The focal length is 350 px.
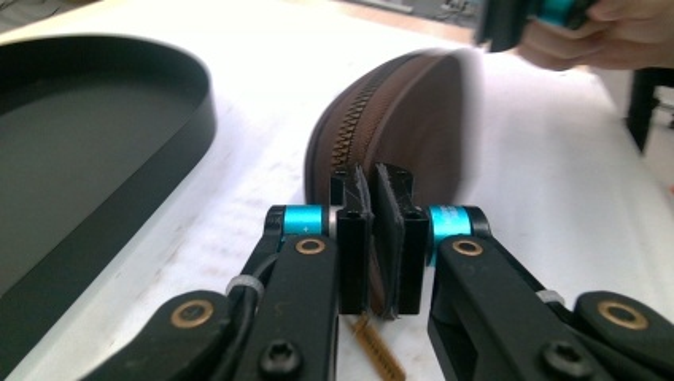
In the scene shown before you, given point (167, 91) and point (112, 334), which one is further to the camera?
point (167, 91)

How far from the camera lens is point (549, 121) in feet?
0.93

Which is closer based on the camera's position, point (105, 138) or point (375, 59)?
point (105, 138)

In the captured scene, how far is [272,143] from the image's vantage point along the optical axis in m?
0.23

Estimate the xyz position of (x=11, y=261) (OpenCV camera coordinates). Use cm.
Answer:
(-14.3, 3.1, 15.1)

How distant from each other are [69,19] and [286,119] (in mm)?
270

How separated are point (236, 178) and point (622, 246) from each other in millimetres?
223

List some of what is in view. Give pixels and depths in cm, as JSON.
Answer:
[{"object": "pouch", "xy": [406, 119], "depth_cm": 12.7}]

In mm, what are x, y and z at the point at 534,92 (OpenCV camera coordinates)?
(183, -91, 318)

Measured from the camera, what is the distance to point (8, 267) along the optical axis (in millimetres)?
149

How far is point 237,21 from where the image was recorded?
0.37 meters

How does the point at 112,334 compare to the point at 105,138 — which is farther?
the point at 105,138

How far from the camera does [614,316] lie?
5.6cm

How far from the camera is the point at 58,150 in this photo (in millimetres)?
202

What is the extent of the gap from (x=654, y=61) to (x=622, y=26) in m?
0.06

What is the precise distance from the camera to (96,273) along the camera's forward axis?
14.8 cm

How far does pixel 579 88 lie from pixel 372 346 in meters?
0.34

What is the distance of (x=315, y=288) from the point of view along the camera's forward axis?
61mm
